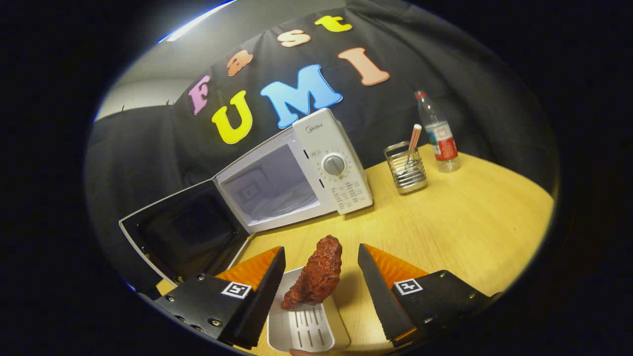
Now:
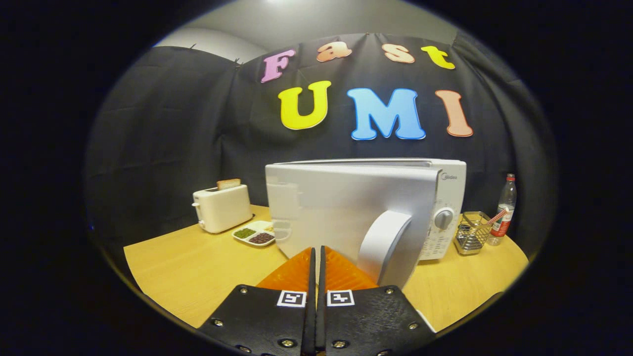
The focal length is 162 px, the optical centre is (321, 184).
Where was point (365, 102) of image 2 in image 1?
[277, 94]
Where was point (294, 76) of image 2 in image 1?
[217, 98]
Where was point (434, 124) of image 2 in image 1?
[347, 84]
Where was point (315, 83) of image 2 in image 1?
[234, 96]
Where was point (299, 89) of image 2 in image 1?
[225, 107]
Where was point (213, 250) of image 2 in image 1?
hidden
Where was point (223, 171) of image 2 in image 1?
hidden
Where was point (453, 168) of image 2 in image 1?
[315, 118]
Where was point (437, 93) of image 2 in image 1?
[340, 56]
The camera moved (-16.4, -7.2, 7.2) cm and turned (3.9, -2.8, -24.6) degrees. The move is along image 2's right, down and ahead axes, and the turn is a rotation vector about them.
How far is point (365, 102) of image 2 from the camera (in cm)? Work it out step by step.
Same point in image 1: (277, 94)
Lens distortion: too large to triangulate
Depth by eye ≈ 64.1 cm
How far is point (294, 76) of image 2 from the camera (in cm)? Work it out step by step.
Same point in image 1: (217, 98)
Lens distortion: too large to triangulate
Depth by eye ≈ 74.1 cm
